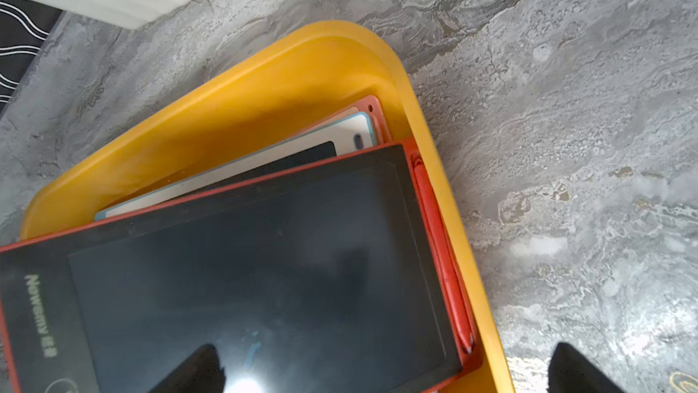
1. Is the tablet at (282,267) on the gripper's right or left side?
Left.
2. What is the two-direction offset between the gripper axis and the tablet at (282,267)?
6.0cm left, 3.9cm down.
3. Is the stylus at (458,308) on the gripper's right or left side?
Right.
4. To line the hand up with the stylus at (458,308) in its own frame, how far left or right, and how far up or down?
3.7cm right, 6.0cm down.
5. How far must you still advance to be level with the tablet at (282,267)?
About 8.3cm.
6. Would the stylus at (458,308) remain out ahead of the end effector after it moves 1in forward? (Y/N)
Y.
